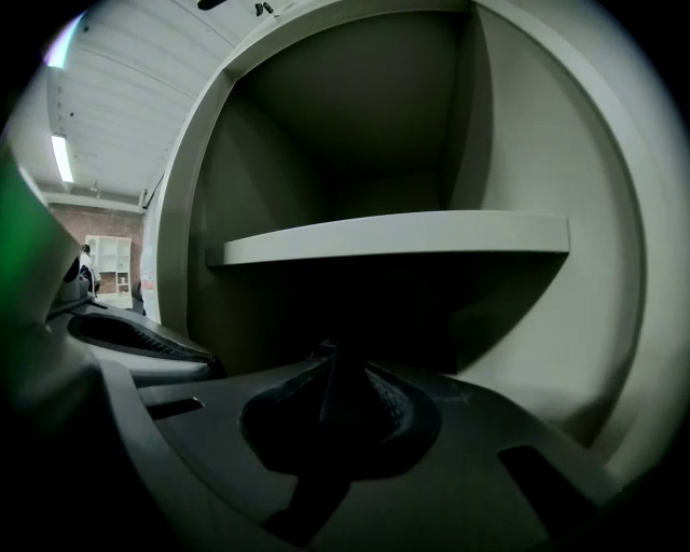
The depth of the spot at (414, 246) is 3.0 inches.
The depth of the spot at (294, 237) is 3.8 inches.
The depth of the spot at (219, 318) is 6.1 inches.
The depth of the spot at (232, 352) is 6.5 inches.
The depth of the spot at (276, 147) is 8.8 inches.
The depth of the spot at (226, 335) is 6.3 inches.
